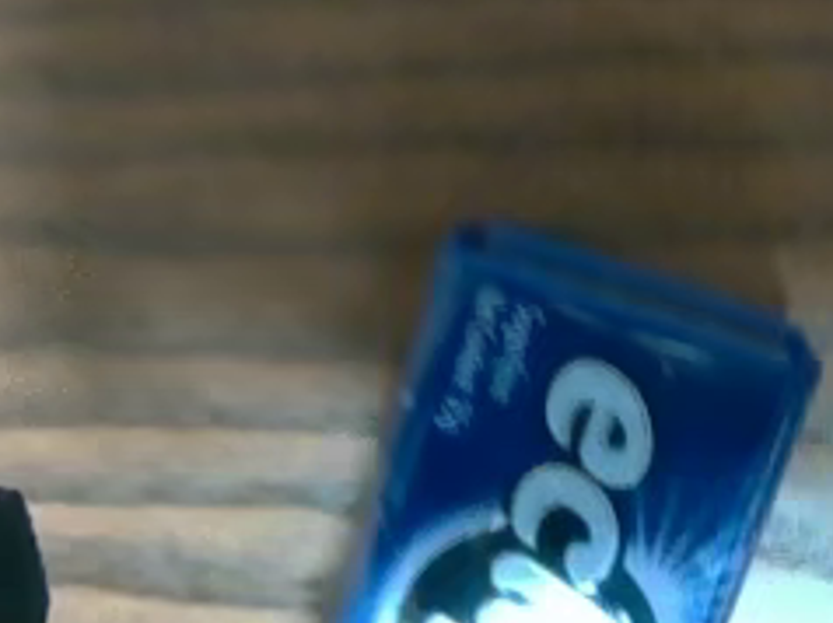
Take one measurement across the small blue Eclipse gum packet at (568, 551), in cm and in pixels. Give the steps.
Real size ≈ 3.6 cm
Edges: (381, 495), (733, 601)
Size in the image = √((733 − 381)² + (601 − 495)²) = 368 px
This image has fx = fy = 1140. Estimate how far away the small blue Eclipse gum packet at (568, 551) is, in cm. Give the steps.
Distance = focal length × real size ÷ size in the image = 1140 × 3.6 ÷ 368 = 11.2 cm
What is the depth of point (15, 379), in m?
0.137
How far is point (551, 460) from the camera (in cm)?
10.9
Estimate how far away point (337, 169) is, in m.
0.131
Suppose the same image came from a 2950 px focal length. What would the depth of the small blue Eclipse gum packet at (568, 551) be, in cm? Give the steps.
Distance = focal length × real size ÷ size in the image = 2950 × 3.6 ÷ 368 = 28.9 cm
